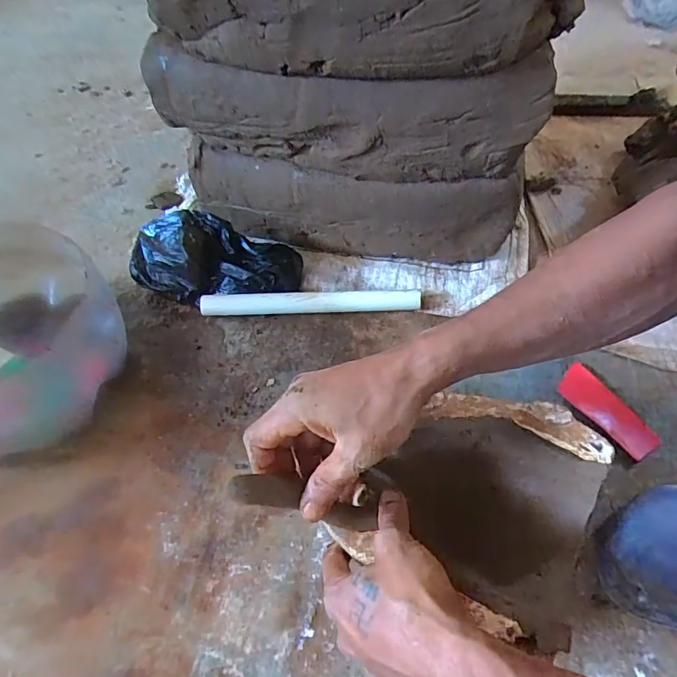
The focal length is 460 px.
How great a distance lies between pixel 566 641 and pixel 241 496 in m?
0.224

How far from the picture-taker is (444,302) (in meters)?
0.572

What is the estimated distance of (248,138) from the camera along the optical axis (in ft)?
1.684

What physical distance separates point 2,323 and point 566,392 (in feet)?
2.139

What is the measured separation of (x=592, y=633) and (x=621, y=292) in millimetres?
278

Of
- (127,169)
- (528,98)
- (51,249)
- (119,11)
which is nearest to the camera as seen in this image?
(528,98)

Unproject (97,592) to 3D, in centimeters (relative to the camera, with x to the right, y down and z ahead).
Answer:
(-20.9, 22.0, 39.4)

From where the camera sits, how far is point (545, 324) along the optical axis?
31.3cm

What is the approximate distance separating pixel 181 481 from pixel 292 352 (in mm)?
185

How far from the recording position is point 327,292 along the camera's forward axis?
58.1 centimetres

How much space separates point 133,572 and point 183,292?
0.317m

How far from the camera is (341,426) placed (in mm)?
305

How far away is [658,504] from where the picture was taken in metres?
0.387

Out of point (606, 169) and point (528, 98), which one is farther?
point (606, 169)

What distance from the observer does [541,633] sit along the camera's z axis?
28.9 cm

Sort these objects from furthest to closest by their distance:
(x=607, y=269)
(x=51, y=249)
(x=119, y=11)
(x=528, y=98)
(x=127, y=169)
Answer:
(x=119, y=11) > (x=127, y=169) > (x=51, y=249) > (x=528, y=98) > (x=607, y=269)

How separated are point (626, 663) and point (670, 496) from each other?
5.41 inches

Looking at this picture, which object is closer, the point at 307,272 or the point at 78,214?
the point at 307,272

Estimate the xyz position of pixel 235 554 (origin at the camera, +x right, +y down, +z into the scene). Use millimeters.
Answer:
(-93, 195, 412)

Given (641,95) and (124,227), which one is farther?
(641,95)

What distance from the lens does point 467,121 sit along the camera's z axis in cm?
43.5

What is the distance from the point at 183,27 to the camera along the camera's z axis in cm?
43.7

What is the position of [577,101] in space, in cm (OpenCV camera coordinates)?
(42.8, -42.4, 81.7)
